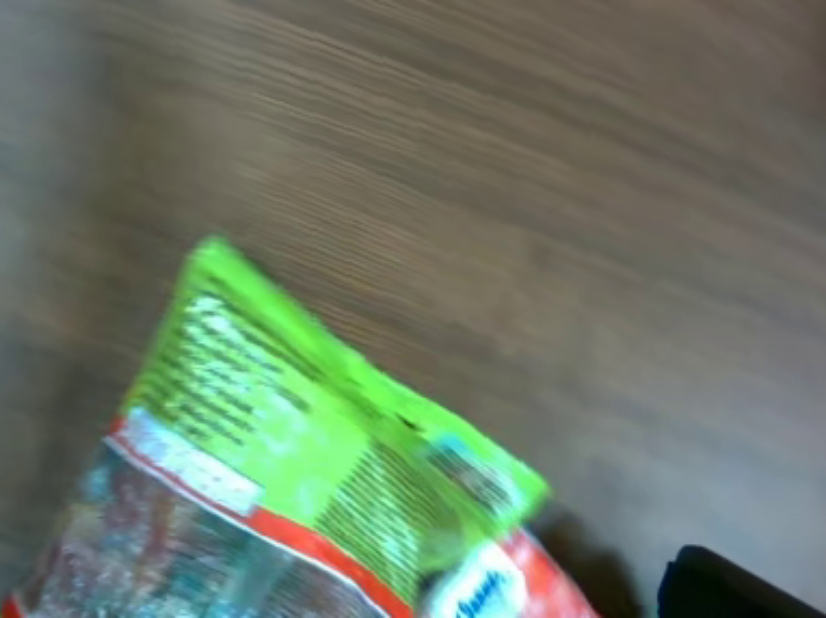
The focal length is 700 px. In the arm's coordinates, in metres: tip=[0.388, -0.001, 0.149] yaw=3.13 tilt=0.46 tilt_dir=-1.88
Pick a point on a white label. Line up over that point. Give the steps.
White label: at (483, 595)
Where the gripper would land: (253, 440)
Gap right in the picture ~ 0.081 m
Gap up in the picture ~ -0.057 m
Picture right, in the arm's axes = (cos(yaw), sin(yaw)) = (cos(3.13), sin(3.13)) = (-1.000, 0.012)
Picture up, in the arm's axes = (-sin(yaw), cos(yaw)) = (-0.012, -1.000)
Move = gap right * picture right + gap up * picture up = 0.081 * (-1.000, 0.012) + (-0.057) * (-0.012, -1.000) = (-0.080, 0.058) m
Goal = tip + move = (0.388, -0.001) + (-0.080, 0.058) = (0.308, 0.057) m
Distance to move = sqrt((-0.080)**2 + 0.058**2) = 0.099 m
Lined up before the move (within 0.02 m)? 0.099 >= 0.02, so no
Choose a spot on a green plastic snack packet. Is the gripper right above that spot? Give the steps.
Green plastic snack packet: at (292, 487)
Where the gripper would land: (253, 440)
Gap right in the picture ~ 0.012 m
Gap up in the picture ~ -0.015 m
Picture right, in the arm's axes = (cos(yaw), sin(yaw)) = (cos(3.13), sin(3.13)) = (-1.000, 0.012)
Picture up, in the arm's axes = (-sin(yaw), cos(yaw)) = (-0.012, -1.000)
Move = gap right * picture right + gap up * picture up = 0.012 * (-1.000, 0.012) + (-0.015) * (-0.012, -1.000) = (-0.012, 0.015) m
Goal = tip + move = (0.388, -0.001) + (-0.012, 0.015) = (0.376, 0.014) m
Distance to move = sqrt((-0.012)**2 + 0.015**2) = 0.019 m
Lined up (within 0.02 m)? 0.019 < 0.02, so yes
